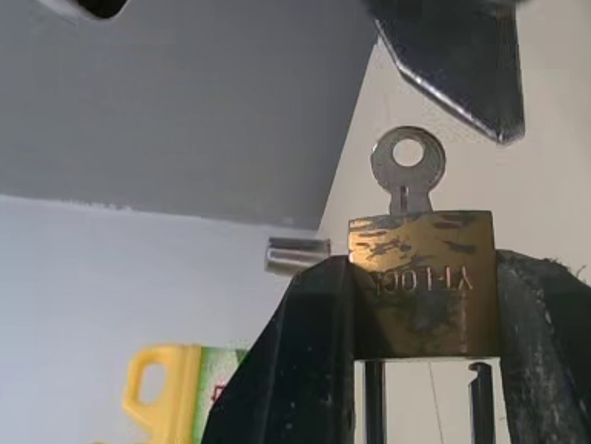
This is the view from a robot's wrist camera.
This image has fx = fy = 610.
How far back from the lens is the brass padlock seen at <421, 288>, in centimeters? 8.9 cm.
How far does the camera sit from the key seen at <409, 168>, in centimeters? 10.8 cm.
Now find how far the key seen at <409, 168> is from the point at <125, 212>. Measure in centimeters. 75.2 cm.
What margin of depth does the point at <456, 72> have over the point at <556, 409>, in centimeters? 4.4 cm.
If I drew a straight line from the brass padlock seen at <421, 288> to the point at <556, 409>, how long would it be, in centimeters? 3.0 cm.
